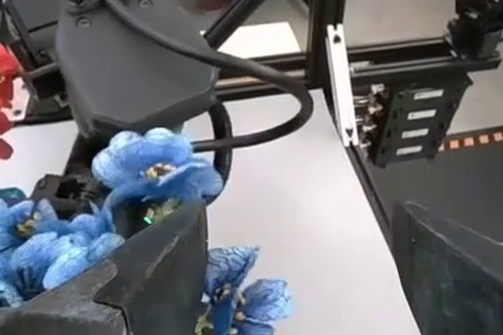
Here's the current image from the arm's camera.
- How deep is the blue blossom at (148, 167) relative to the fingertips, in the gripper's pointing direction?
- 3.8 centimetres
- How far laterally do the gripper fingers have to travel to be aligned with the blue blossom at (148, 167)?
- 4.7 centimetres to the left
